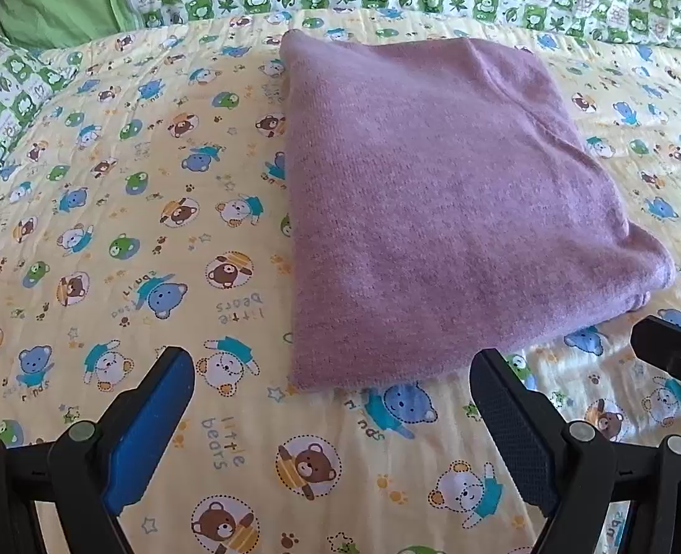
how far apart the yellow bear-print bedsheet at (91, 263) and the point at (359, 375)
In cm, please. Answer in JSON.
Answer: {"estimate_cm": 20.6}
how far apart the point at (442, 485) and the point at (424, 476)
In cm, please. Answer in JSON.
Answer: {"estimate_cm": 1.0}
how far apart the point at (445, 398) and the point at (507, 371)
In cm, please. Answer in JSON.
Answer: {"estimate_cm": 8.9}
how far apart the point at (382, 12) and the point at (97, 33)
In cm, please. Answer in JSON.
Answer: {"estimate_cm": 40.6}
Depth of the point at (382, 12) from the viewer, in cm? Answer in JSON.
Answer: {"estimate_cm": 38.7}
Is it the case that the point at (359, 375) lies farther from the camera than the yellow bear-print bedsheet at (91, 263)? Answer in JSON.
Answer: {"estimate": false}
